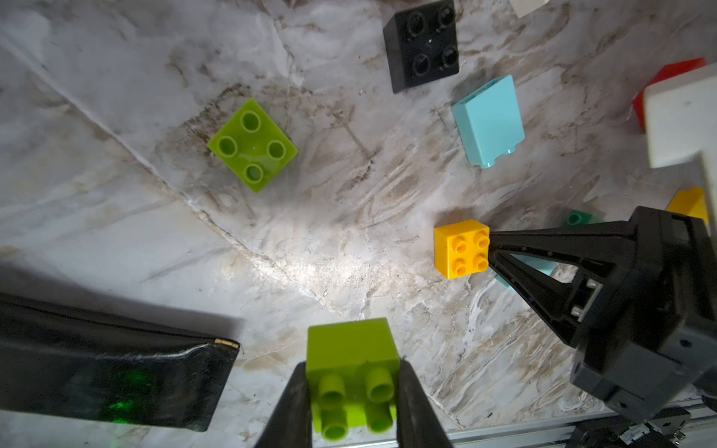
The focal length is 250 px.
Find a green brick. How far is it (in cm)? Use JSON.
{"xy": [250, 143], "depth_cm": 12.5}
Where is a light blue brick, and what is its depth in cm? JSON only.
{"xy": [486, 114], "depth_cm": 15.0}
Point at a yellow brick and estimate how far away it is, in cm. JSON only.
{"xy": [461, 241], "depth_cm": 16.8}
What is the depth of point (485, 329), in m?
0.23
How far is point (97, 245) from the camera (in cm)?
14.4
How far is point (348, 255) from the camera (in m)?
0.18
